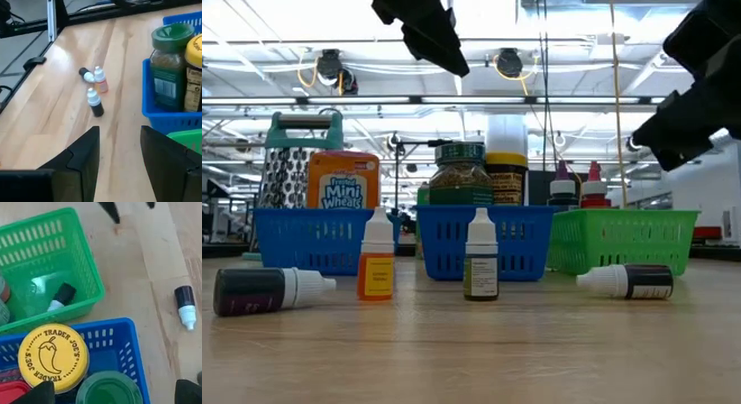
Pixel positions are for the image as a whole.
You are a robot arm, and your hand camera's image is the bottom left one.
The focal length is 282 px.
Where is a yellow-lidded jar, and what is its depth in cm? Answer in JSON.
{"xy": [52, 352], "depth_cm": 19.5}
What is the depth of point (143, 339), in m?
0.31
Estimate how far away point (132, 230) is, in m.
0.35
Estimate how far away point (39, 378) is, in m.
0.19
